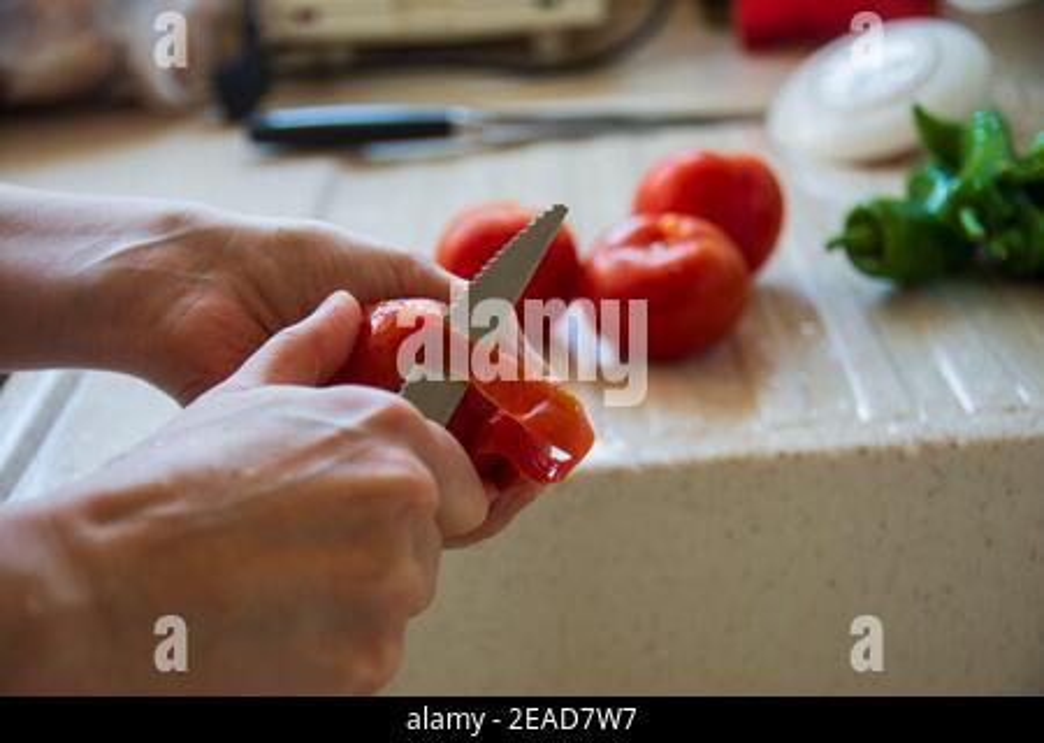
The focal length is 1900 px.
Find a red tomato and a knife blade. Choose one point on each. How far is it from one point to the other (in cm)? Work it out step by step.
Red tomato: pixel (488, 407), depth: about 64.0 cm
Knife blade: pixel (479, 291), depth: about 62.6 cm
Gap in the image plane: about 3.9 cm
Depth gap = 64.0 - 62.6 = 1.4 cm
Total distance = sqrt(gap in the image plane^2 + depth gap^2) = sqrt(3.9^2 + 1.4^2) = 4.1 cm
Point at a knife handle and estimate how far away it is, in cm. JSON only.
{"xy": [349, 126], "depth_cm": 96.2}
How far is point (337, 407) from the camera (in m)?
0.579
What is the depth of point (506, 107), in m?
1.005
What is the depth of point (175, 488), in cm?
55.8
